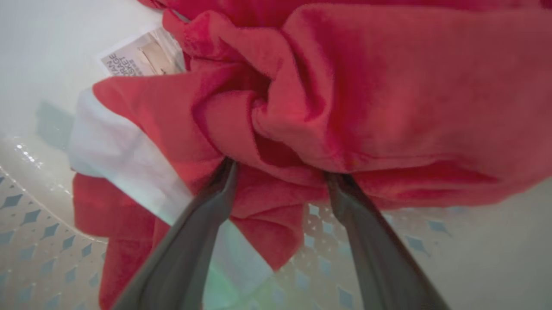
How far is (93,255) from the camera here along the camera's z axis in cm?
12.0

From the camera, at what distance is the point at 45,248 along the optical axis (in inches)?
4.09

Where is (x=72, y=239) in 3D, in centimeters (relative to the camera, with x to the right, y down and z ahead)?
(-11.9, 5.4, 11.7)

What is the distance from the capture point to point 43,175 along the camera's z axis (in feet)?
0.379

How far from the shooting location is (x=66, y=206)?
0.390 feet

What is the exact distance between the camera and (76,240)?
0.118 meters

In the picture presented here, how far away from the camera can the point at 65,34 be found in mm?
108

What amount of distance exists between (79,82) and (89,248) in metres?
0.098

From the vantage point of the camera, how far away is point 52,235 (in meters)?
0.110

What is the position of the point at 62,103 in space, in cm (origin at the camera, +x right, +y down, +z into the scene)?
(-12.4, -2.5, 11.6)

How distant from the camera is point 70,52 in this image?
4.39 inches

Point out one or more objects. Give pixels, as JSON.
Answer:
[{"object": "paper label", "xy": [138, 58]}, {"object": "red clothing", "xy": [345, 86]}, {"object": "white panel", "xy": [117, 151]}]
